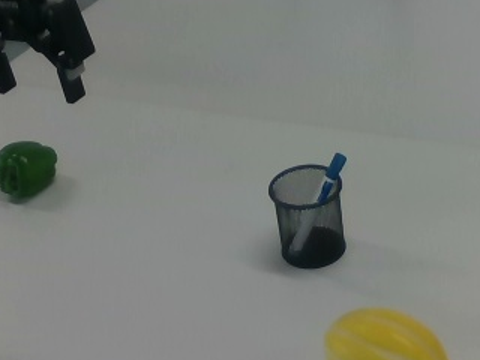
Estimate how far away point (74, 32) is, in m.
0.832
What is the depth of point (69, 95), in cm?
87.0
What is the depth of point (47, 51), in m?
0.849
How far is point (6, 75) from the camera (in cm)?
92.1
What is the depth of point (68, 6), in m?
0.826
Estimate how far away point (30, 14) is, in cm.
83.3
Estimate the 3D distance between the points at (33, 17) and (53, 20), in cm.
2.5
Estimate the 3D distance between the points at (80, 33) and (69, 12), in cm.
2.4
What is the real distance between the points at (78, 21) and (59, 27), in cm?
2.1
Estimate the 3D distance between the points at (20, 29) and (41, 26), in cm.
2.1
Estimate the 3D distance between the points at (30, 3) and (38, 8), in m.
0.008
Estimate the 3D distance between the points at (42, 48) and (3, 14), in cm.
5.1
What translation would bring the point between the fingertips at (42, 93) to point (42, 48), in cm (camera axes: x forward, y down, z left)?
-6.3, -3.7, -1.6
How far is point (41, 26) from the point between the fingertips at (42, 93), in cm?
8.1
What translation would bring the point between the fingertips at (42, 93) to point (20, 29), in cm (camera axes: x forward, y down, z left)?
-6.6, -5.4, 0.4
